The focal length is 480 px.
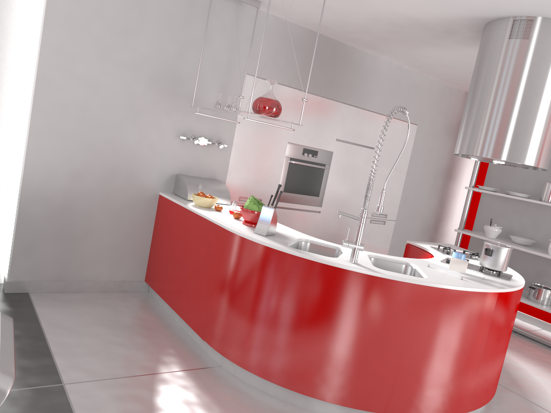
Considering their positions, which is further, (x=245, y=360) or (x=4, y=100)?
(x=4, y=100)

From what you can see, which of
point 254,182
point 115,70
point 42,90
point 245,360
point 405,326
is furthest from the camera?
point 254,182

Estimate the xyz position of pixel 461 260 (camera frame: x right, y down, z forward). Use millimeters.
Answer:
(1156, 332, 2958)

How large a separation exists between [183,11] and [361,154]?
2.41 meters

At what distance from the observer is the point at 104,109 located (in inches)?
144

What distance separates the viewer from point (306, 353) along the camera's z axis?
8.84 feet

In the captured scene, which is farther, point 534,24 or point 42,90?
point 42,90

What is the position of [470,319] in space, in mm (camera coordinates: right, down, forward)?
(1113, 646, 2723)

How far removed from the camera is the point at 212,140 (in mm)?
4220

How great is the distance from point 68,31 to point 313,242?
230 centimetres

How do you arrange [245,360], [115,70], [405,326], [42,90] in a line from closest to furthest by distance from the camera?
[405,326] → [245,360] → [42,90] → [115,70]

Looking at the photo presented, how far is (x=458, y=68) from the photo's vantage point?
4882mm

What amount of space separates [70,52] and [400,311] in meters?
2.87

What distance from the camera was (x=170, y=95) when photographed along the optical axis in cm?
393

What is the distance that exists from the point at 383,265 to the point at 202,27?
2.44 m

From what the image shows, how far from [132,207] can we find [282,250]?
1.73 meters

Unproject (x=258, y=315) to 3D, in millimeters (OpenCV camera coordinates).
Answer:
(-100, 645, 2824)

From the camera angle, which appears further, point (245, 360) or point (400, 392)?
point (245, 360)

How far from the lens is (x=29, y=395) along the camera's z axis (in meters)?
2.36

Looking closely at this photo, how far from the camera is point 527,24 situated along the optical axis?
3143mm

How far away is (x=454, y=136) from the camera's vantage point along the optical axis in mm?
6073

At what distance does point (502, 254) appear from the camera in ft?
10.5

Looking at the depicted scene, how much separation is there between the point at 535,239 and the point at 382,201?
11.7 feet
